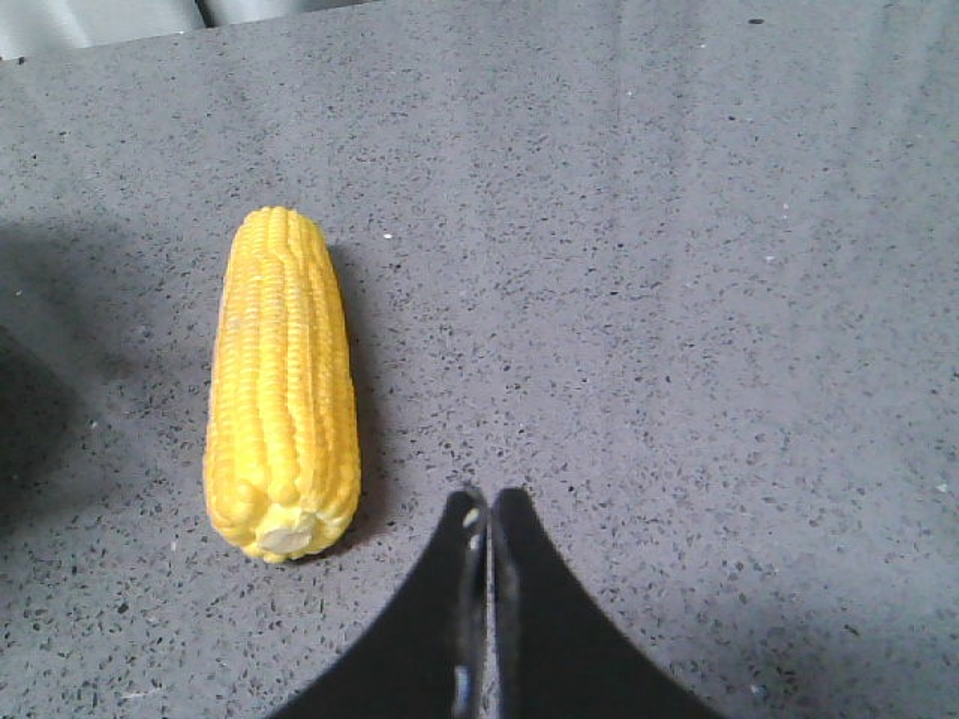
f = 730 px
Prompt: How far is it, along the gripper's heading, from the fingertips to the corn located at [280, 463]?
A. 57mm
B. 102mm
Response: B. 102mm

Prompt: Operator question: is the corn to the gripper's left in this view?
A. No
B. Yes
Response: B. Yes

